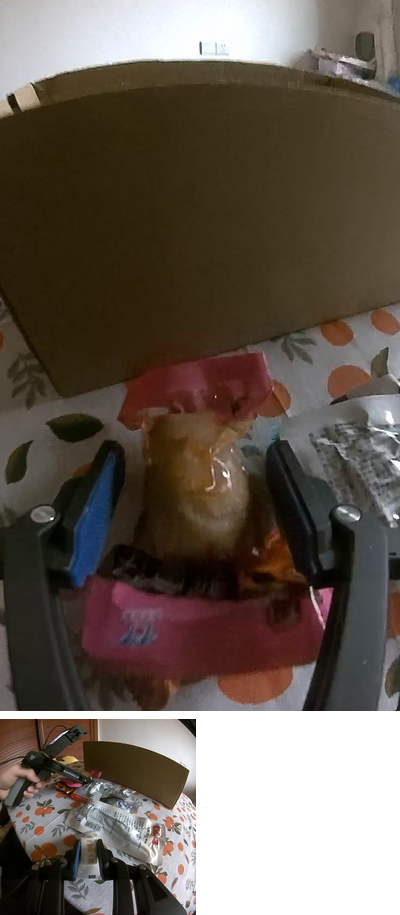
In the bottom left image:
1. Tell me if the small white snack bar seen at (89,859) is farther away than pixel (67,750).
no
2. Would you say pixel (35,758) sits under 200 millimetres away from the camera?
yes
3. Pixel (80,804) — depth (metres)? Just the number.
0.188
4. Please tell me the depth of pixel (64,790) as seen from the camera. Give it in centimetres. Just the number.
21.5
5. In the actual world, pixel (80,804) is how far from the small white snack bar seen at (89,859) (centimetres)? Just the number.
11.8
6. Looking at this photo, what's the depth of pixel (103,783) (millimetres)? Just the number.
200
